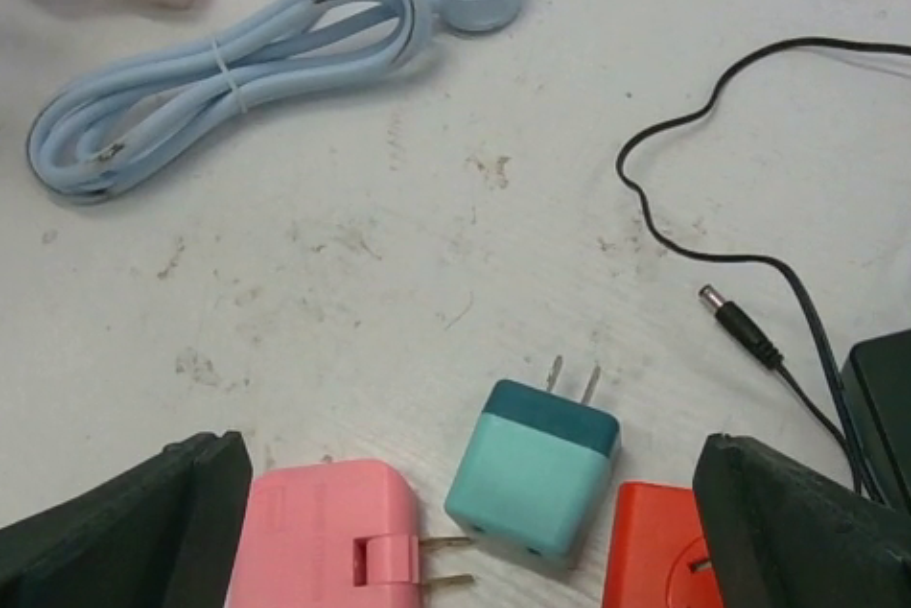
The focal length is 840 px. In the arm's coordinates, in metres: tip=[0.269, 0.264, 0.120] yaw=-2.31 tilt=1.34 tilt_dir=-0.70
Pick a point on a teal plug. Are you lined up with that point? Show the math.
Teal plug: at (536, 468)
Where the gripper would land if lowered straight down: (540, 579)
Error right in the image ~ 0.002 m
Error up in the image ~ 0.026 m
Image right, in the arm's axes = (cos(yaw), sin(yaw)) = (cos(-2.31), sin(-2.31)) = (-0.674, -0.739)
Image up, in the arm's axes = (-sin(yaw), cos(yaw)) = (0.739, -0.674)
Move = error right * image right + error up * image up = 0.002 * (-0.674, -0.739) + 0.026 * (0.739, -0.674) = (0.018, -0.019) m
Goal = tip + move = (0.269, 0.264) + (0.018, -0.019) = (0.287, 0.245) m
Length of the move = sqrt(0.018**2 + (-0.019)**2) = 0.026 m
Lined up (within 0.02 m)? 0.026 >= 0.02, so no
